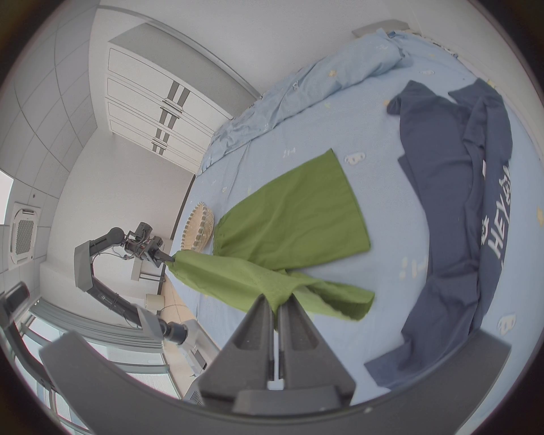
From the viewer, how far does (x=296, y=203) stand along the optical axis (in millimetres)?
354

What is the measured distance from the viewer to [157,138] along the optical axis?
61.13 inches

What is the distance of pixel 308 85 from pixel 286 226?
0.583 m

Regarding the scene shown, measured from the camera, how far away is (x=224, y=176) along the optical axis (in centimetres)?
79.5

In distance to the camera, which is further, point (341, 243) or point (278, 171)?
point (278, 171)

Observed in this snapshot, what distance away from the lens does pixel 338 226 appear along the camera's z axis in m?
0.264

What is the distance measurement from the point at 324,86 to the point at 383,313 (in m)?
0.684

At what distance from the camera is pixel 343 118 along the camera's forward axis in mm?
353

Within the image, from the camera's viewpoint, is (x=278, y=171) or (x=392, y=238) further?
(x=278, y=171)

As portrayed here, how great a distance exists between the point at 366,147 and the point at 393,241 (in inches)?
8.68

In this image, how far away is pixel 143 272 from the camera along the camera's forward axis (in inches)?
99.74

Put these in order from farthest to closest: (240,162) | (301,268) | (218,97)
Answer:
1. (218,97)
2. (240,162)
3. (301,268)

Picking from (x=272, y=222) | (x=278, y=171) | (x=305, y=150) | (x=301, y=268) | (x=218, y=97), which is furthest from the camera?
(x=218, y=97)

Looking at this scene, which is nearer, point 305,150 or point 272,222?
point 272,222

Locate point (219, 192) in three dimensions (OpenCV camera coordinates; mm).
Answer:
(-278, -138, 754)

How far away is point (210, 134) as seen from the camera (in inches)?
57.09

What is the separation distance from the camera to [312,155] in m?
0.391

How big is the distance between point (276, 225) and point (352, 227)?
176 millimetres

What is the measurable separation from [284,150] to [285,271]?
1.318 feet

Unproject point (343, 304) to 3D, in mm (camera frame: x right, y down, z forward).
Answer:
(113, 136, 196)

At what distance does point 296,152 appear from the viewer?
0.442 m

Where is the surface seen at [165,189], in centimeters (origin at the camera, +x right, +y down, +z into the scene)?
(-236.1, -64.5, 281.3)

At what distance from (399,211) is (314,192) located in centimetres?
18.7
